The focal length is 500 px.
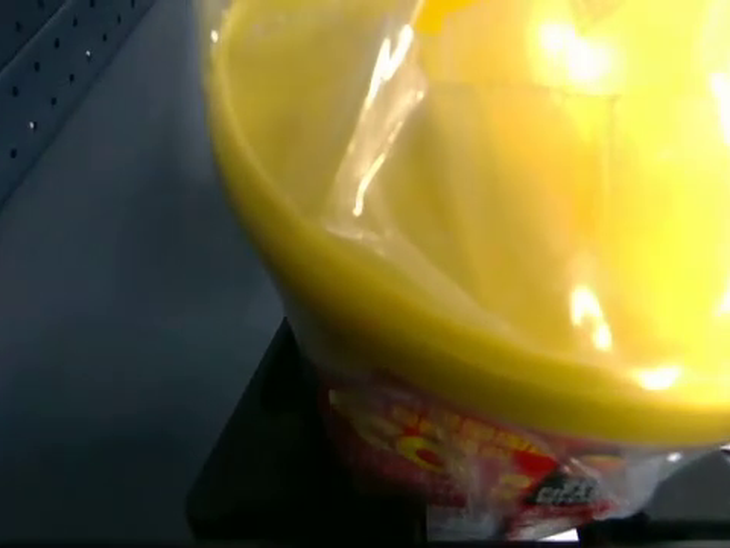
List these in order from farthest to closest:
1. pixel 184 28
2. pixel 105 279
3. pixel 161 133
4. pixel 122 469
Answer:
pixel 184 28 > pixel 161 133 > pixel 105 279 > pixel 122 469

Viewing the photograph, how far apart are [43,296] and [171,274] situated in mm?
64

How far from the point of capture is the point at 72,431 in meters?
0.238

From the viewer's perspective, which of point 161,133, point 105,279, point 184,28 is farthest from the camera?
point 184,28

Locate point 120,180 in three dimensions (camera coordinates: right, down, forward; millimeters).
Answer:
(-154, -59, 330)

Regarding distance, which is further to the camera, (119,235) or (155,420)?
(119,235)

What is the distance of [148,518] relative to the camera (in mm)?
218

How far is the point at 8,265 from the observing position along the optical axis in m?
0.289

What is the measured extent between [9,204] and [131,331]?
4.92 inches

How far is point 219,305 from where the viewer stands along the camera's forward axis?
0.278m

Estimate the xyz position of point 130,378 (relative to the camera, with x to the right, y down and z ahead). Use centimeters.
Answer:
(-11.5, 5.1, 25.4)

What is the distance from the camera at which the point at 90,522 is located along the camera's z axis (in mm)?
217

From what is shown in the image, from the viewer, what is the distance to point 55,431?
0.238m

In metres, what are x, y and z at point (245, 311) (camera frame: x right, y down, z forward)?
(-0.065, 0.020, 0.276)

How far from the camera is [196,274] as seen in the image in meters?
0.289

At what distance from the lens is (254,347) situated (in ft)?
0.867

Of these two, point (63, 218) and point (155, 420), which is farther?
point (63, 218)

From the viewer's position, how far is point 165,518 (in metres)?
0.218

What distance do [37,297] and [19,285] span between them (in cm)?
1.4

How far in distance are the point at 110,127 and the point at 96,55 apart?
0.065 metres

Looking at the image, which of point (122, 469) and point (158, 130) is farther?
point (158, 130)

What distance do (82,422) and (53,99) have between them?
22.3 centimetres

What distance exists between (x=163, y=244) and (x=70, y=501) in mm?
139
